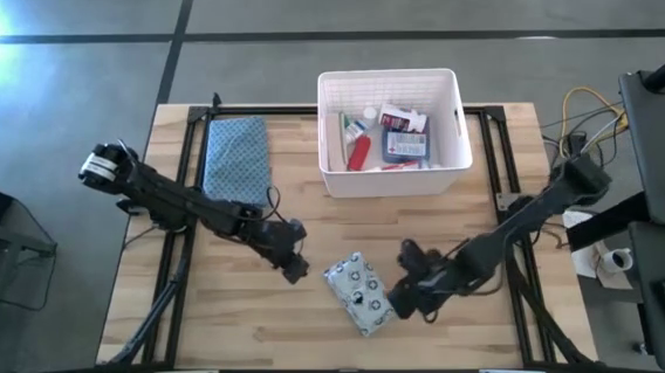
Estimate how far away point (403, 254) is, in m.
0.788
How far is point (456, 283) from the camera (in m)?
0.688
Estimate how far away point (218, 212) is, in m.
0.740
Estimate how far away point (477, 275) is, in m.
0.671
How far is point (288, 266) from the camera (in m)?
0.799
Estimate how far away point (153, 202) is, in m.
0.838
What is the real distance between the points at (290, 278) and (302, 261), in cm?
4.2
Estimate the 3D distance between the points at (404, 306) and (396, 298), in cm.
2.3
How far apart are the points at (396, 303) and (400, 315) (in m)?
0.028
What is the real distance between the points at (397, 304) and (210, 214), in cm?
41.5
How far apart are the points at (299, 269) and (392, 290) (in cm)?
19.9
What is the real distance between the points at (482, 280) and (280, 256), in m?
0.419
